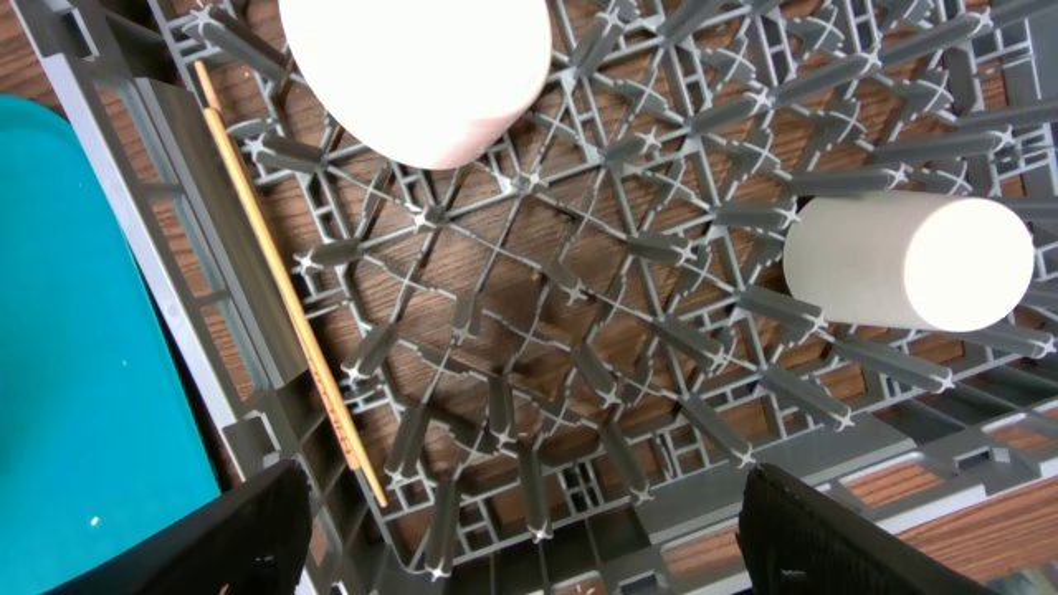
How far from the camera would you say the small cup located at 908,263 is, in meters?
0.224 meters
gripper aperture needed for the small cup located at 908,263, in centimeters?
6.1 centimeters
